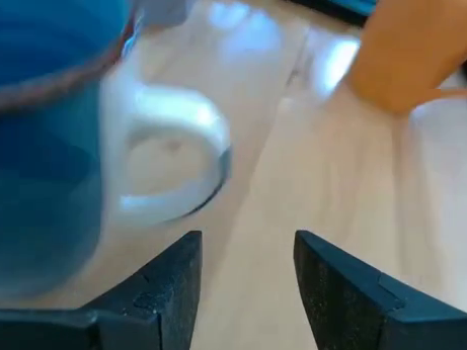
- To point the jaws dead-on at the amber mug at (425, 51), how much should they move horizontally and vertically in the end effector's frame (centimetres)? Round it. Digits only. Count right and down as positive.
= [14, -7]
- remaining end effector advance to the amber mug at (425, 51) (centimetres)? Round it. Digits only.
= 16
